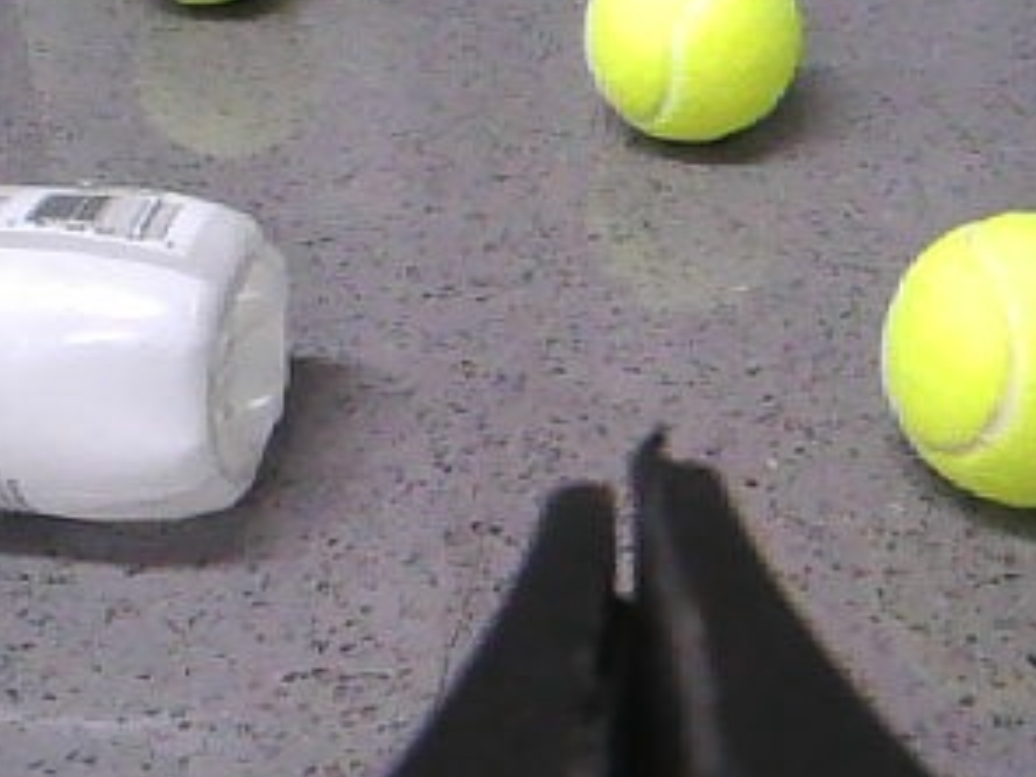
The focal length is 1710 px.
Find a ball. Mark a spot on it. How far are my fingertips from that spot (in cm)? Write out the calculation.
Where the fingertips would meet: pixel (639, 600), depth ≈ 11.7 cm
Ball: pixel (1030, 337), depth ≈ 36.5 cm
Ahead = object depth − fingertip depth = 36.5 − 11.7 = 24.8 cm
Right of the fingertips ≈ 8.5 cm
Down from the fingertips ≈ 1.1 cm
Distance = √(ahead² + right² + down²) = √(24.8² + 8.5² + 1.1²) = 26.2 cm
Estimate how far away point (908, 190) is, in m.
0.520
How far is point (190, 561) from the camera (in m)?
0.381
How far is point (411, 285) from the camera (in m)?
0.477
